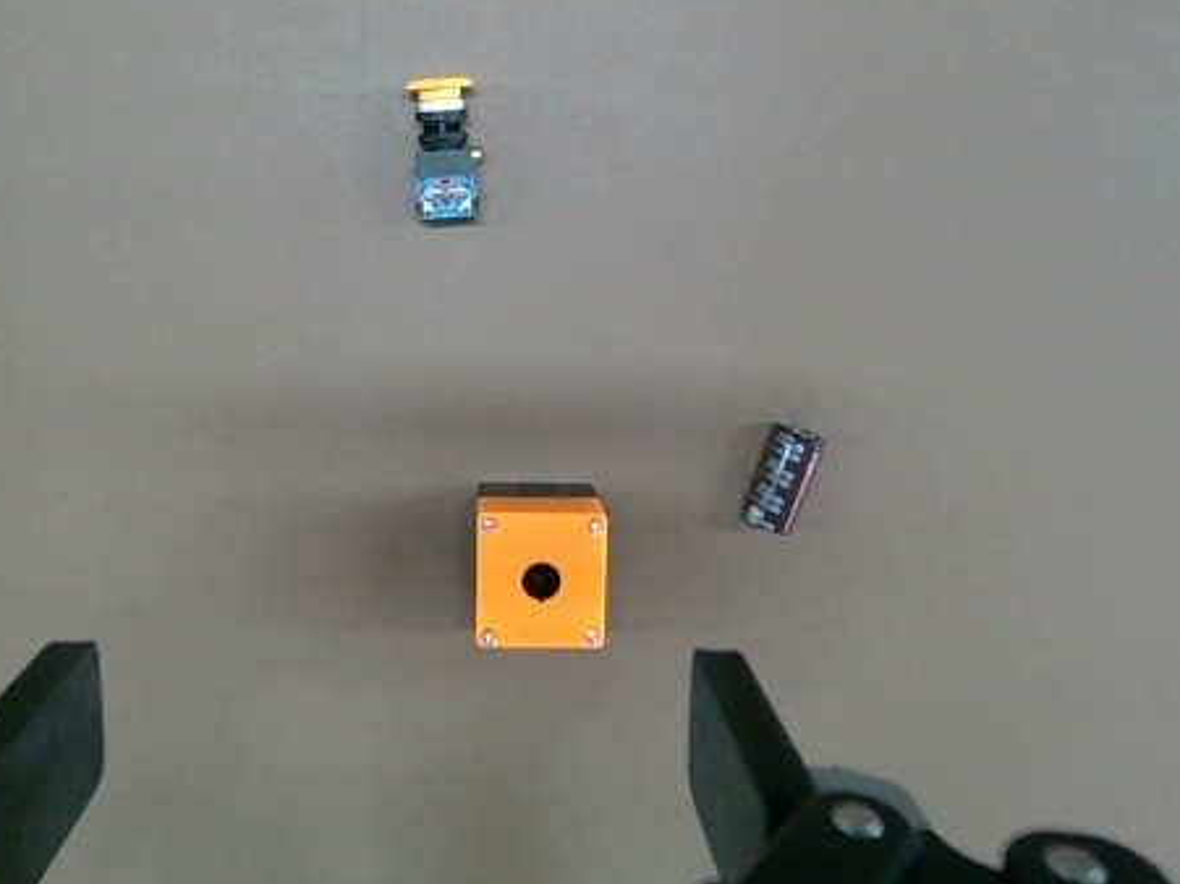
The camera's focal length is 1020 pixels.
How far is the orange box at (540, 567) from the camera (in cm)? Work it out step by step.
True size: about 7.1 cm
Edge pixels: (477, 567), (605, 567)
Size in pixels = 605 - 477 = 128 px
Distance = focal length * true size / size in pixels = 1020 * 7.1 / 128 = 56.6 cm
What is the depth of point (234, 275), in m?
0.606
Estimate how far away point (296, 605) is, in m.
0.630
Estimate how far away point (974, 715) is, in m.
0.638
